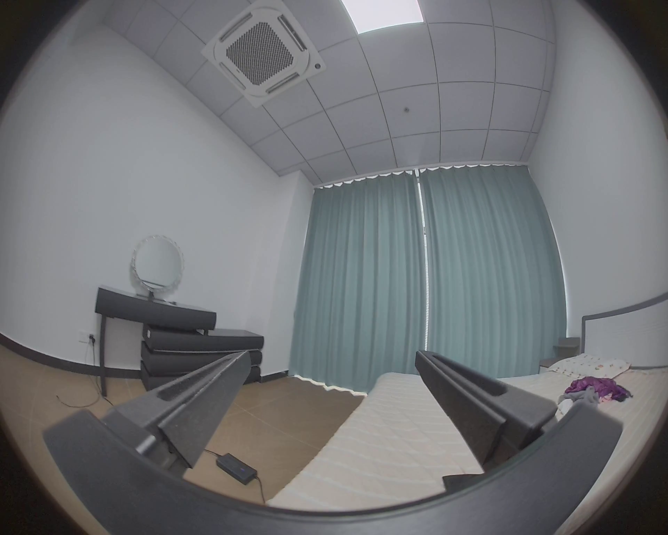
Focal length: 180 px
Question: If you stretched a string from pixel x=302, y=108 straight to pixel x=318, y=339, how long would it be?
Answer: 8.7 feet

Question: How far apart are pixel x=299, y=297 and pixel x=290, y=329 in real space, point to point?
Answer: 1.5 feet

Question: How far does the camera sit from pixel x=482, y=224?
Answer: 5.4 feet

